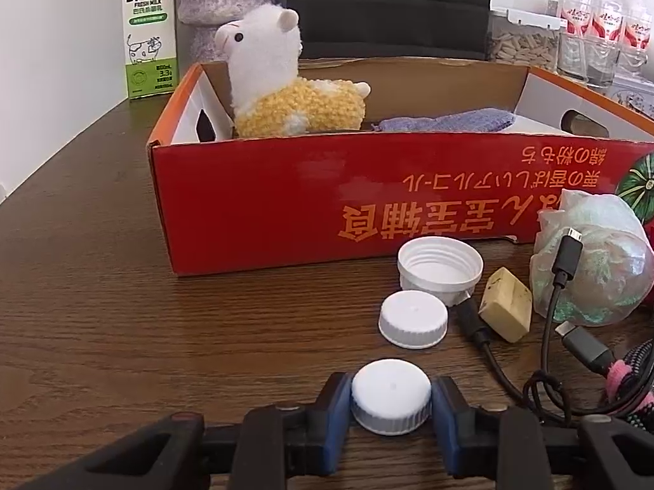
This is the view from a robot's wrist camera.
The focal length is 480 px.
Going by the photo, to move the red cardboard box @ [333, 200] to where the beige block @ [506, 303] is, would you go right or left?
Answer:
Right
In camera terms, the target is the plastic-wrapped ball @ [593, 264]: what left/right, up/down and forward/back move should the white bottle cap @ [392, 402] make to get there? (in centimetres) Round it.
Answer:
Right 9 centimeters, up 5 centimeters and forward 4 centimeters
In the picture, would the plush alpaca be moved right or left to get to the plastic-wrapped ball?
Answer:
Right
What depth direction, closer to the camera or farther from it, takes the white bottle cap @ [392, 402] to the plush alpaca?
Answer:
Farther
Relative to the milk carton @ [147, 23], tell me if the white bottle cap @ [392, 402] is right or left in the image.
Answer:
Right
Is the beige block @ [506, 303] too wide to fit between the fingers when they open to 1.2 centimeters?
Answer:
Yes
